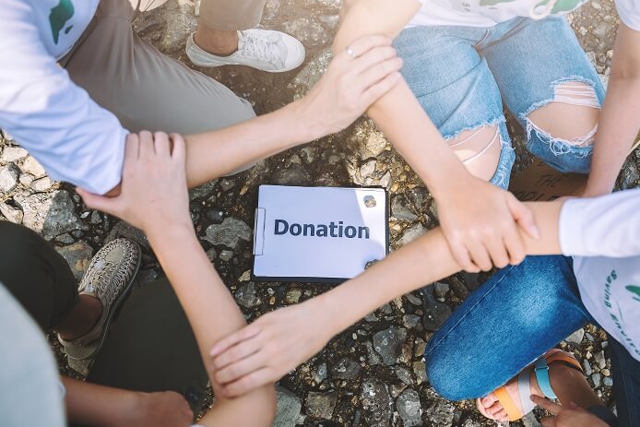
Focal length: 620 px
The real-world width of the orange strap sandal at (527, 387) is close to 0.3 feet.
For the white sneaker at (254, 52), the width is 0.3 feet.
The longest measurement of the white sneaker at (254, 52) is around 0.9 feet.
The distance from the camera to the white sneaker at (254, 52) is 4.5 feet.
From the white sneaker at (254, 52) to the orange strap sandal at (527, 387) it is 3.0 feet.
